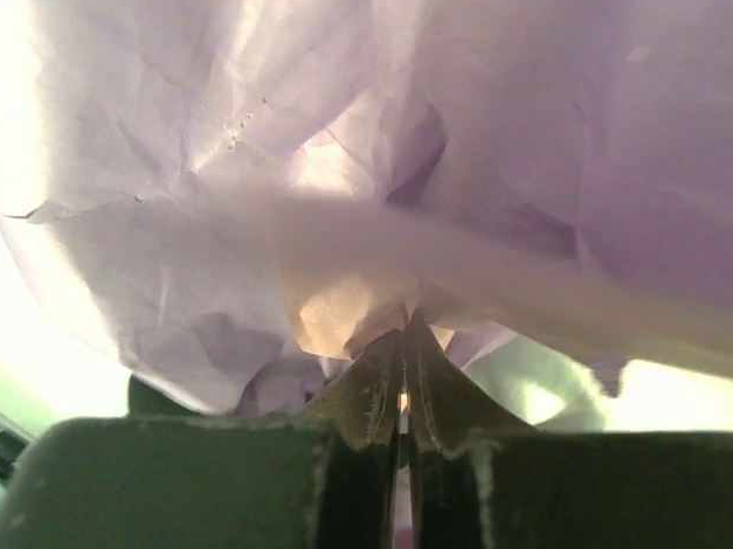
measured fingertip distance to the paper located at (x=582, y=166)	0.078 metres
